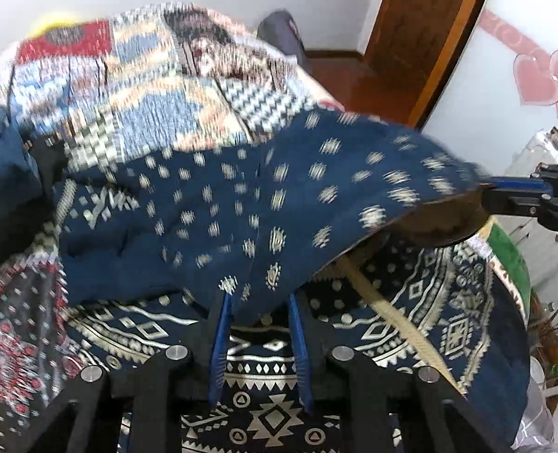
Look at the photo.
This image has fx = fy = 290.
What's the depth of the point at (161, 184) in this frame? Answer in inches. 10.1 inches
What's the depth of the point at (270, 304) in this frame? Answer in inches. 5.4 inches
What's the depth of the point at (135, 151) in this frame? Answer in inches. 12.1 inches
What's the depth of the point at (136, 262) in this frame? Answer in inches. 8.4 inches
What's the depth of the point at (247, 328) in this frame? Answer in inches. 7.1 inches
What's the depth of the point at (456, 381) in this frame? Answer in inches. 5.9 inches
